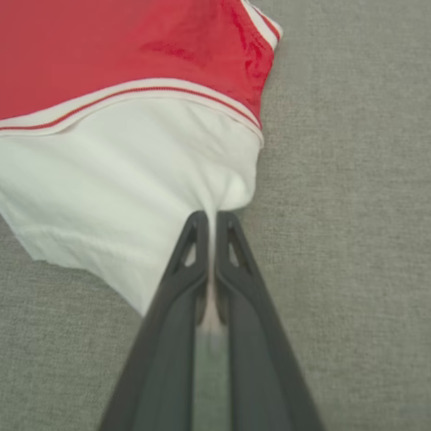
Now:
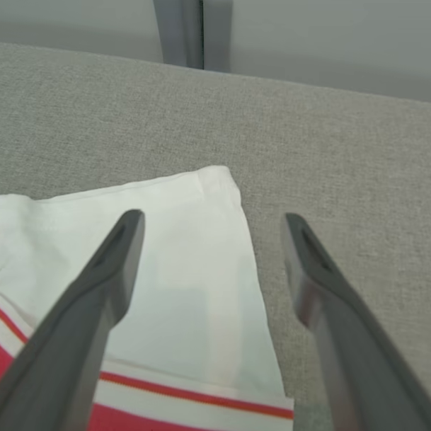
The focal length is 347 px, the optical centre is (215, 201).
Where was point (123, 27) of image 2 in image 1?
out of view
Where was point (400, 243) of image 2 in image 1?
[311, 5]
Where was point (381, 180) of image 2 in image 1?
out of view
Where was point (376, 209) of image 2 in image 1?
out of view
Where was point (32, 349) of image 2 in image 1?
on the gripper
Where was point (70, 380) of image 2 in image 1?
on the gripper
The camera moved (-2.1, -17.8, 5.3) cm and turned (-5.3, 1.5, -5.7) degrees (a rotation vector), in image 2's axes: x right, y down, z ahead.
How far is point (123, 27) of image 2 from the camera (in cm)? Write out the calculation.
In image 1: out of view, so can't triangulate
Depth by eye ≈ 52.3 cm
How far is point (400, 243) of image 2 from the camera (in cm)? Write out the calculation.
In image 1: (311, 5)
Lens distortion: small
Without the rotation = (311, 5) rotated by (5.3, -1.5, 5.7) degrees = (328, -27)
Parallax in y = -27 − 243 = -270 px
Pixels from centre = -27 − 201 = -228 px
Depth = (focal length × move down − pixels from centre × move ahead) ÷ parallax = (347 × (-17.8) − (-228) × 5.3) ÷ (-270) = (-6176.6 − (-1208.4)) ÷ (-270) = -4968.2 ÷ (-270) = 18.4 cm
